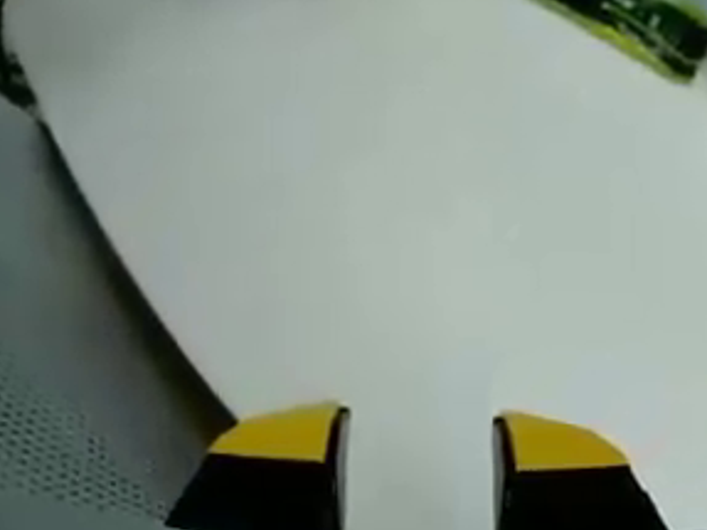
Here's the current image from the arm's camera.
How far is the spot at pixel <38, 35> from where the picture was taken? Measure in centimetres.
Around 26.2 centimetres
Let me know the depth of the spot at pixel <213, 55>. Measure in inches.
Around 9.6 inches
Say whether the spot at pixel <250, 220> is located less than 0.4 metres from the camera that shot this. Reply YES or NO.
YES
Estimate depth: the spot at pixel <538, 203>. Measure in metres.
Around 0.200 metres
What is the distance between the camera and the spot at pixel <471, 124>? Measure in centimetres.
Around 22.0 centimetres
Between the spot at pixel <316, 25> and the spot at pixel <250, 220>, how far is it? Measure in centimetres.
Around 12.3 centimetres
